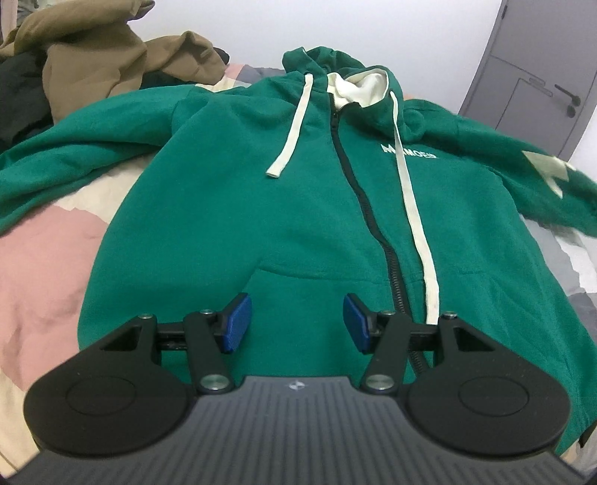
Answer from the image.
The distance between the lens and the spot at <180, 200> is 21.0cm.
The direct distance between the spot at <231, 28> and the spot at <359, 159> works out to 143.5cm.
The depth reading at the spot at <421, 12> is 108.1cm.
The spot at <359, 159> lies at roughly 36.3cm from the camera.
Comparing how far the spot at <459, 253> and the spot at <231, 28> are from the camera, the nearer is the spot at <459, 253>.
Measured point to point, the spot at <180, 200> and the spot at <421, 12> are 172.4cm apart.
